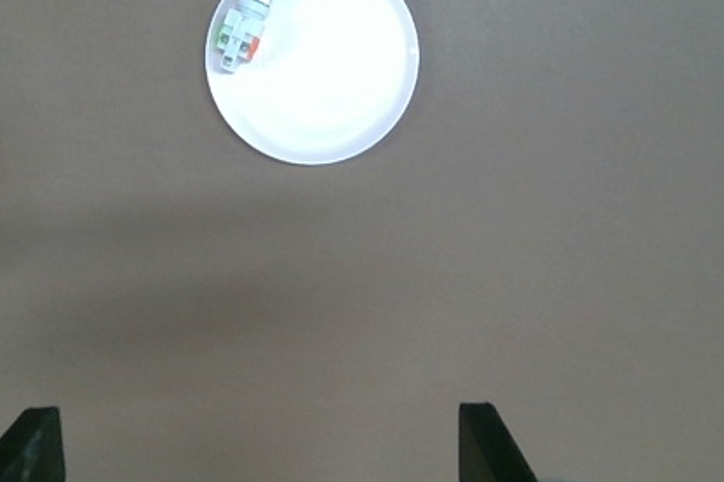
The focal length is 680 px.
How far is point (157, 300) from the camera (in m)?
0.627
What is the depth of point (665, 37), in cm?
58.6
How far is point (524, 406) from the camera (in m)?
0.630
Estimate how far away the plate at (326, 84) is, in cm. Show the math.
Physical size ~ 18.4 cm
Edge pixels: (206, 57), (418, 57)
Apparent size = 418 - 206 = 212 px
Depth = focal length * physical size / apparent size = 680 * 18.4 / 212 = 59.0 cm
